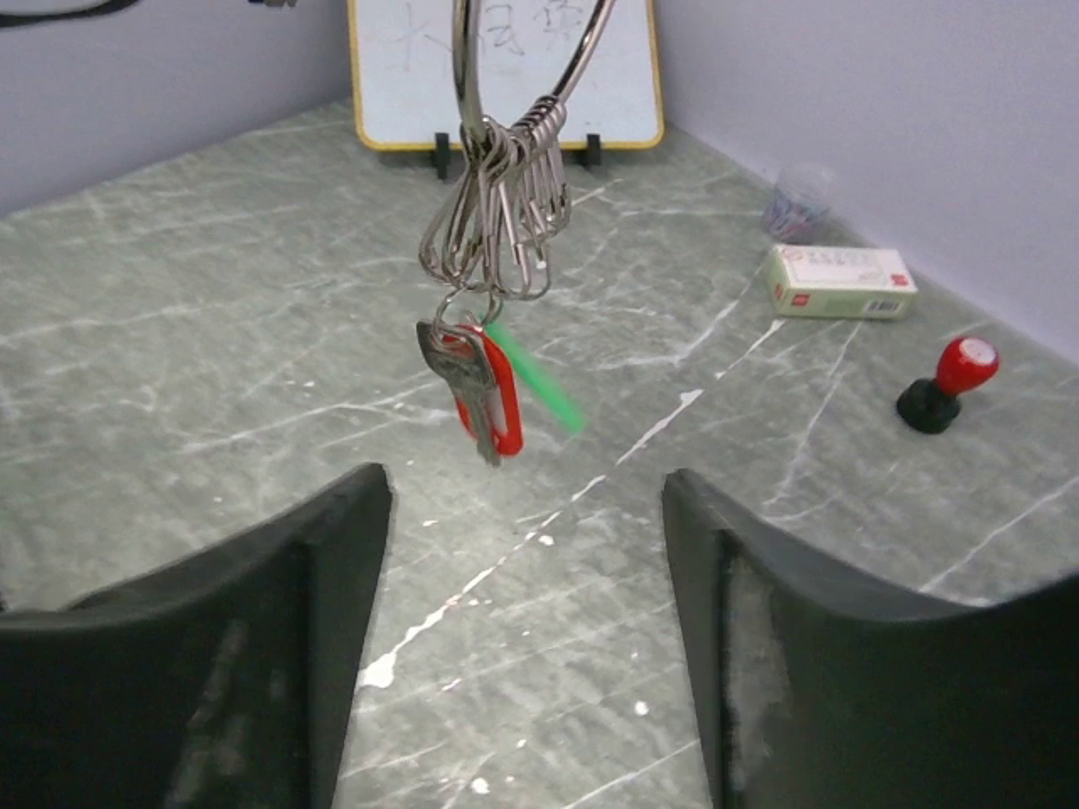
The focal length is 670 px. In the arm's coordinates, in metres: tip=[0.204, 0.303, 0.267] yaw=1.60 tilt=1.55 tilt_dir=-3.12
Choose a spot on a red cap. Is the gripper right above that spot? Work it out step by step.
Red cap: pixel (968, 363)
Spot straight below the gripper: (507, 729)
Gap right in the picture ≈ 0.307 m
Gap up in the picture ≈ 0.222 m
Picture right, in the arm's axes = (cos(yaw), sin(yaw)) = (cos(1.60), sin(1.60)) = (-0.029, 1.000)
Picture up, in the arm's axes = (-sin(yaw), cos(yaw)) = (-1.000, -0.029)
Move = gap right × picture right + gap up × picture up = 0.307 × (-0.029, 1.000) + 0.222 × (-1.000, -0.029) = (-0.231, 0.301) m
Target = tip + move = (0.204, 0.303) + (-0.231, 0.301) = (-0.027, 0.604) m
Distance to move = √((-0.231)² + 0.301²) = 0.379 m
Lined up (within 0.02 m)? 0.379 ≥ 0.02, so no
